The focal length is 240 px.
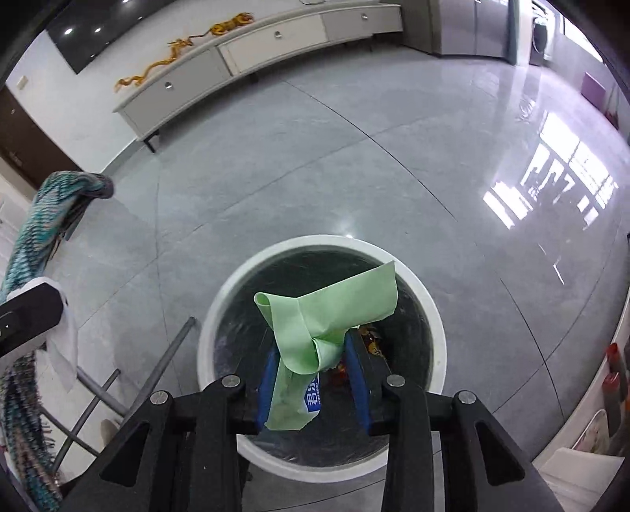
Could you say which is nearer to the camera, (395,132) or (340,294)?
(340,294)

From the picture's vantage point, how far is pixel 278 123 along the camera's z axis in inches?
32.68

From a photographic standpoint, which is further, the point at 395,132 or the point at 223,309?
the point at 395,132

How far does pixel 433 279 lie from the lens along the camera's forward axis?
18.52 inches

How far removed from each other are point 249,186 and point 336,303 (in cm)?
68.7

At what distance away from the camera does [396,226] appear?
0.537 meters

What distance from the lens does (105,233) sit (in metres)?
0.897

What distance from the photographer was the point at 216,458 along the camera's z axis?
0.149ft

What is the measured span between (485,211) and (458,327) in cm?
32.1

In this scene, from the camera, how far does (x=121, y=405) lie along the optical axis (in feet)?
1.685

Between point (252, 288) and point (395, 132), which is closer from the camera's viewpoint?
point (252, 288)

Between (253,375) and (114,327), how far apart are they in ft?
2.918

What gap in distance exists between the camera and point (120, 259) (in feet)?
2.502

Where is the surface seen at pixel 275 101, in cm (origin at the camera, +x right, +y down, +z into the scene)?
(-16.8, -82.4, 93.1)

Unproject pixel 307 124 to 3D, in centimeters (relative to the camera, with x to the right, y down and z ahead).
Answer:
(-1.3, -55.9, 78.1)

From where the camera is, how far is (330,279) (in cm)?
29.7

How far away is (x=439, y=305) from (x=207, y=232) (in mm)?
643

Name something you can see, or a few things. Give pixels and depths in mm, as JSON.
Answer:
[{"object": "folded green paper", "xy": [347, 299], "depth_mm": 113}]
